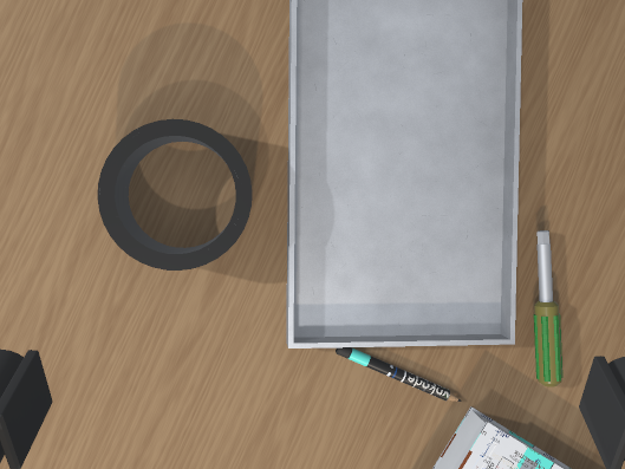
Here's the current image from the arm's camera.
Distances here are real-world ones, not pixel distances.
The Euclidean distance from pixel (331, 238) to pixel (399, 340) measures 4 inches.
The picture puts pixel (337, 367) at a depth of 19 inches.
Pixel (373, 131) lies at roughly 18 inches from the camera.
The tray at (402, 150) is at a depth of 19 inches.
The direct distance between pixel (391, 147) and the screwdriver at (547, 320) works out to 7 inches.
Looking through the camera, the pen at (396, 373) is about 19 inches away.
